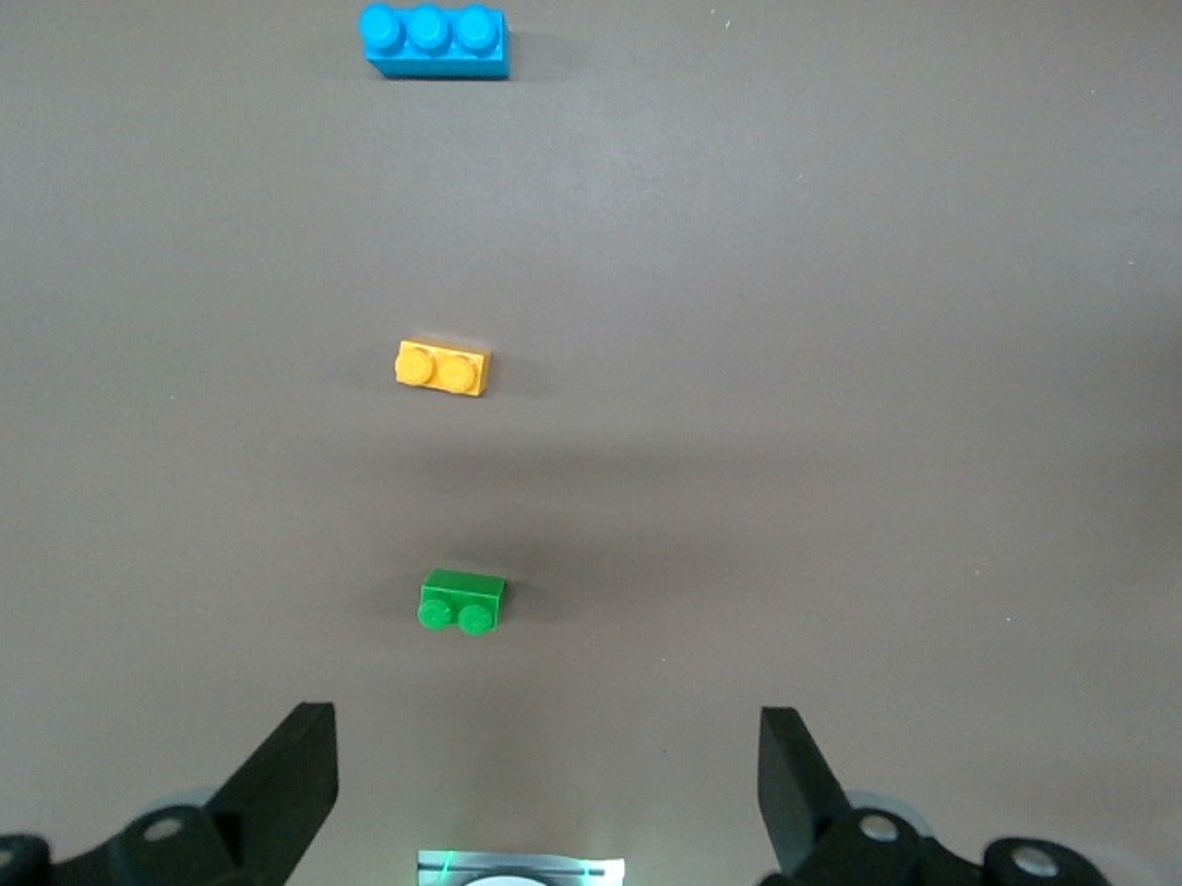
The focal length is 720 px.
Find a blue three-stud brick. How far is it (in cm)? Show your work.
Position in the image: (429, 41)
Edges: (364, 41), (508, 41)
Span in the image = 508 − 364 = 144 px
Real span ≈ 9.6 cm
Depth = focal length × real span / span in the image = 720 × 9.6 / 144 = 48.0 cm
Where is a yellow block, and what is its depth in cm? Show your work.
Position in the image: (429, 364)
Edges: (397, 359), (486, 374)
Span in the image = √((486 − 397)² + (374 − 359)²) = 90 px
Real span ≈ 6.6 cm
Depth = focal length × real span / span in the image = 720 × 6.6 / 90 = 52.8 cm
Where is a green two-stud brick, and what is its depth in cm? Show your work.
Position in the image: (457, 598)
Edges: (421, 596), (498, 607)
Span in the image = √((498 − 421)² + (607 − 596)²) = 78 px
Real span ≈ 6.2 cm
Depth = focal length × real span / span in the image = 720 × 6.2 / 78 = 57.2 cm
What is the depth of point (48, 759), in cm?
65.4
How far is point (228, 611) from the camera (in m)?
0.620
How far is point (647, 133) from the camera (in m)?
0.530
